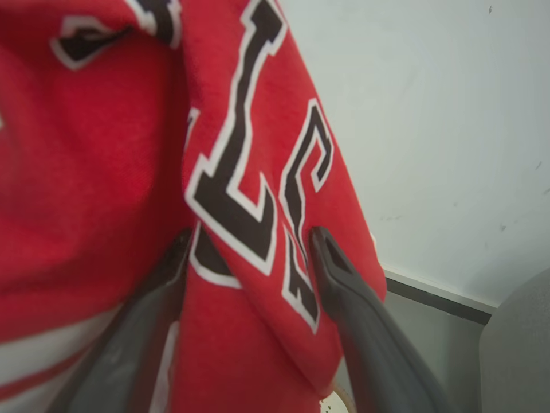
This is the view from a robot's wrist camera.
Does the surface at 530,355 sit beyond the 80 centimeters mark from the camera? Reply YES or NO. NO
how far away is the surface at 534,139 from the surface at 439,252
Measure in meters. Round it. 0.26 meters
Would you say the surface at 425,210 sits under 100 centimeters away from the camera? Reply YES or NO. YES
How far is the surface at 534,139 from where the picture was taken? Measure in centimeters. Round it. 44 centimeters
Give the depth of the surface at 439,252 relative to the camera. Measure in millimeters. 592 millimeters
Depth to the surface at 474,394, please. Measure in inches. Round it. 19 inches
